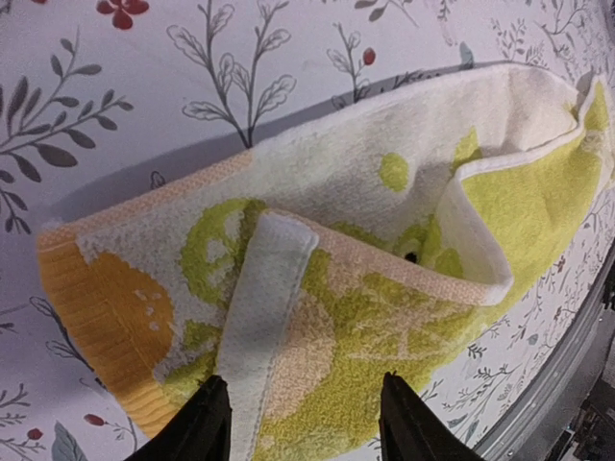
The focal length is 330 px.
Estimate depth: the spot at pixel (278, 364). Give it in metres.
0.107m
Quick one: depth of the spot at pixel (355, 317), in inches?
4.1in
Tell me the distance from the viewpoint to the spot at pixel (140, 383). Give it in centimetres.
9.4cm
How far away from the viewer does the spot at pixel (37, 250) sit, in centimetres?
7.2cm
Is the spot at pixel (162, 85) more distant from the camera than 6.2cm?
Yep
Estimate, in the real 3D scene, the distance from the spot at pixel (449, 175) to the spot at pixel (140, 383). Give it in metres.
0.152m
